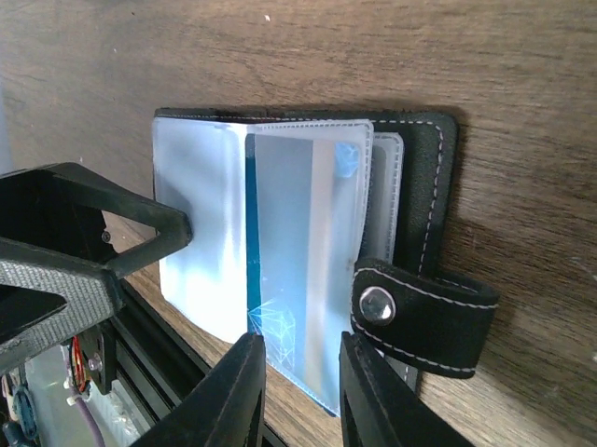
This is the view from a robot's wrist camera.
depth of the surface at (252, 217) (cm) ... 13.6
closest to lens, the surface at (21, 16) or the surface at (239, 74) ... surface at (239, 74)
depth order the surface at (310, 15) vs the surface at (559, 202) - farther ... surface at (310, 15)
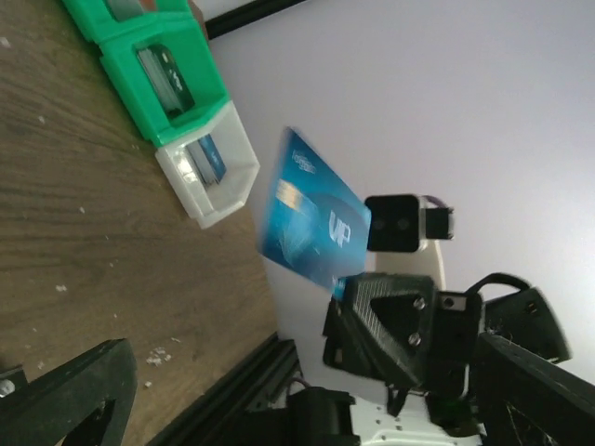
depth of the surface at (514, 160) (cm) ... 70.1
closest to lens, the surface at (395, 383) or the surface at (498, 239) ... surface at (395, 383)
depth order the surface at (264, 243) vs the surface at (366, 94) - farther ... surface at (366, 94)
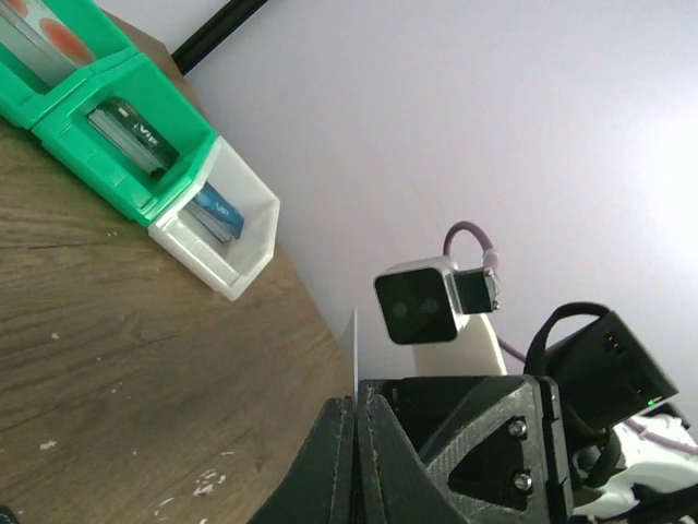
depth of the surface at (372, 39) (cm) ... 71.1
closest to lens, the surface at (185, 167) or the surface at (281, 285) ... surface at (185, 167)
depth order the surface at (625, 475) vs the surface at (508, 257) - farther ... surface at (508, 257)
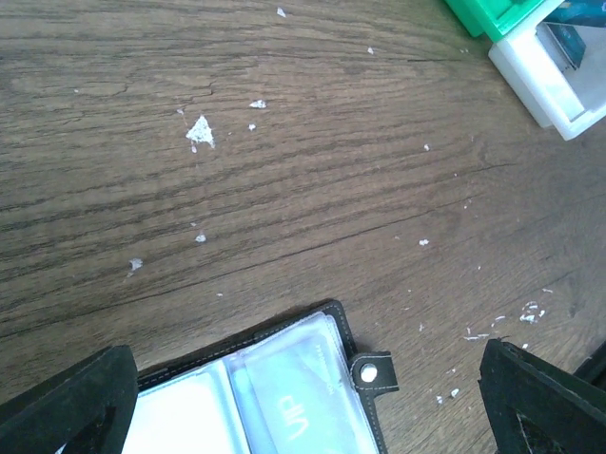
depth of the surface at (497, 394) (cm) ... 8.6
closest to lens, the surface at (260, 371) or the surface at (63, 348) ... surface at (63, 348)
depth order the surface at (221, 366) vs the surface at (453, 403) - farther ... surface at (453, 403)
